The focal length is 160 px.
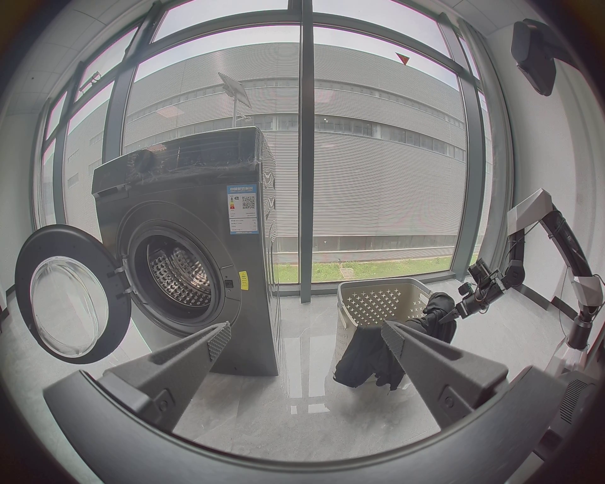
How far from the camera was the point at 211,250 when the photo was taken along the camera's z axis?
1.243 ft

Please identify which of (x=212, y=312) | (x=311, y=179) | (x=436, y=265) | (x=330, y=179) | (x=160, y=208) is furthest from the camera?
(x=436, y=265)

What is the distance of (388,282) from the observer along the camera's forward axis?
64.4 centimetres

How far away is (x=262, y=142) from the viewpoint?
348mm

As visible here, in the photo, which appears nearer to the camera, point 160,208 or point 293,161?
point 160,208

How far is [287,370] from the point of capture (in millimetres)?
589

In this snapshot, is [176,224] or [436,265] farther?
[436,265]

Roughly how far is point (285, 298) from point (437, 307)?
896 millimetres

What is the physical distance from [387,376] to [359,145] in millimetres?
1172

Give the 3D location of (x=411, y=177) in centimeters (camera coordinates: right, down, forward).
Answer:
(77.4, -45.5, 98.4)

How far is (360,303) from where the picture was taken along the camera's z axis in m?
0.661

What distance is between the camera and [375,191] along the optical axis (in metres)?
1.000

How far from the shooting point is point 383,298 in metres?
0.661

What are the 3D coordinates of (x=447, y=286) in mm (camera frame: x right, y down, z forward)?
(1257, 385, 1090)

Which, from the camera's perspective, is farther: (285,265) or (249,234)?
(285,265)

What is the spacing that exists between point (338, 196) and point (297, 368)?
95.8 cm

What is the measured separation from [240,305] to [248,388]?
1.337 ft

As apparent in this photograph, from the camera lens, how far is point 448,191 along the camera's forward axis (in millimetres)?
1031

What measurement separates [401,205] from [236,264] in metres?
1.136

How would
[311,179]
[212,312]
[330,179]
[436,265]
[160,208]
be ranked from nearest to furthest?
[160,208], [212,312], [311,179], [330,179], [436,265]

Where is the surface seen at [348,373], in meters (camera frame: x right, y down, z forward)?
(0.144, 0.405, 0.409)

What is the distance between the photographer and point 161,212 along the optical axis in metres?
0.334

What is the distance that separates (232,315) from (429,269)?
1.568 m
